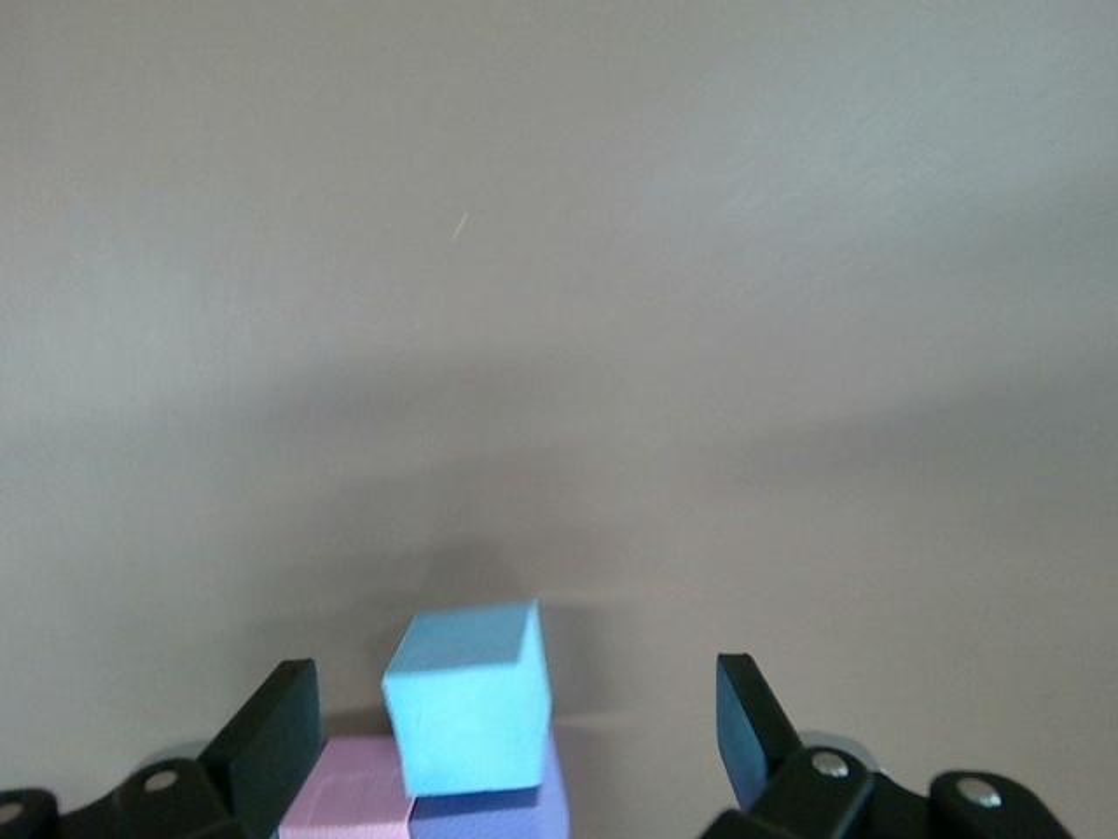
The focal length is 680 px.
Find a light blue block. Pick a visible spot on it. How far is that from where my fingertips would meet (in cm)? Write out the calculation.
Where the fingertips would meet: at (518, 668), depth ≈ 16.4 cm
Light blue block: at (467, 691), depth ≈ 28.1 cm
Ahead = object depth - fingertip depth = 28.1 - 16.4 = 11.7 cm
Right of the fingertips ≈ -2.9 cm
Down from the fingertips ≈ 5.2 cm
Straight-line distance = √(ahead² + right² + down²) = √(11.7² + (-2.9)² + 5.2²) = 13.1 cm
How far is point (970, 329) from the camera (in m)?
0.298
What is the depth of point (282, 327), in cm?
31.5
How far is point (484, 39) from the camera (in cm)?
28.6
